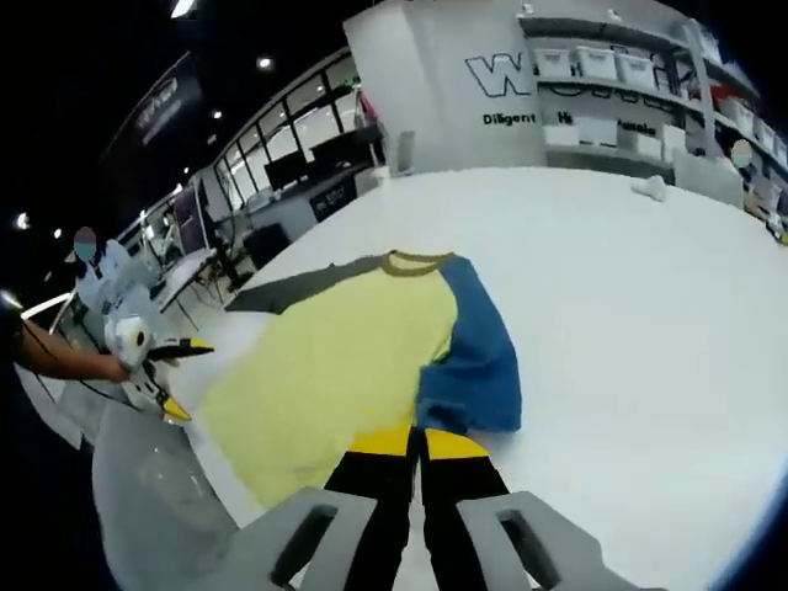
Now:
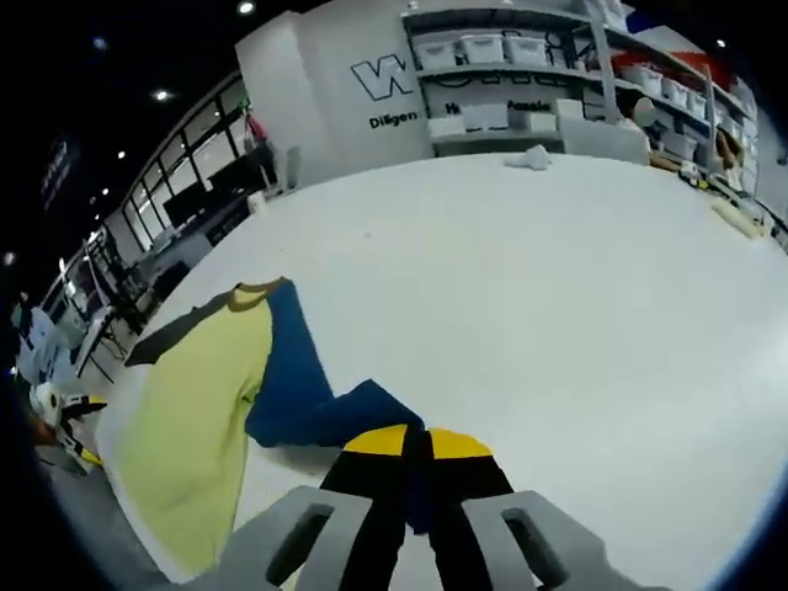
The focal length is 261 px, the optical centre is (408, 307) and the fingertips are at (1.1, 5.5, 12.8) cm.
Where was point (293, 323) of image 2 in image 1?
[478, 298]
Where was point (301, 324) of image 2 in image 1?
[486, 300]
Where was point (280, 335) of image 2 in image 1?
[466, 306]
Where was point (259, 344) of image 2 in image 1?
[438, 312]
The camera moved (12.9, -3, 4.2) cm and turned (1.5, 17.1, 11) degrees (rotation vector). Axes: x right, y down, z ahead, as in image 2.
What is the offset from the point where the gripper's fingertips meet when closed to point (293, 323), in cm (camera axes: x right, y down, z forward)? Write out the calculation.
Same point in image 1: (478, 298)
Lens distortion: too large to triangulate
Depth ≈ 29.4 cm
Right of the camera ≈ -13.9 cm
Down from the camera ≈ 1.9 cm
From the fingertips = (right, down, depth) - fingertips = (-13.9, 1.9, 29.4) - (1.1, 5.5, 12.8) = (-15.0, -3.6, 16.6) cm
If I closed now, would that point be between the fingertips? no
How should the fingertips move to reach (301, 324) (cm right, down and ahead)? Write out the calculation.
Same point in image 1: (486, 300)
Lens distortion: too large to triangulate
Depth ≈ 29.0 cm
Right of the camera ≈ -12.7 cm
Down from the camera ≈ 2.0 cm
From the fingertips = (right, down, depth) - fingertips = (-12.7, 2.0, 29.0) - (1.1, 5.5, 12.8) = (-13.8, -3.5, 16.2) cm
If I closed now, would that point be between the fingertips? no
